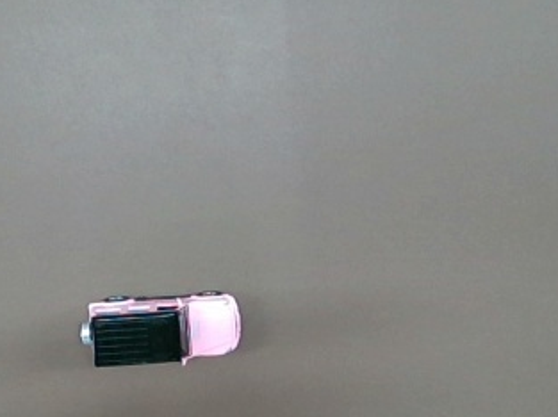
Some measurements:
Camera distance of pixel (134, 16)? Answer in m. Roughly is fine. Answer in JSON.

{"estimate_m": 0.57}

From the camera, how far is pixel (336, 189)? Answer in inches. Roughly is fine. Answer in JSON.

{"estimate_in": 24}

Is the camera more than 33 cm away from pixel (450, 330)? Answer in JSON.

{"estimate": true}

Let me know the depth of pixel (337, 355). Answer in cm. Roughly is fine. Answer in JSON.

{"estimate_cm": 61}

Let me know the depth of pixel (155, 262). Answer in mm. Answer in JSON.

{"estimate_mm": 584}

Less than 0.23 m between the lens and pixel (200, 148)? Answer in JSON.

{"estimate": false}

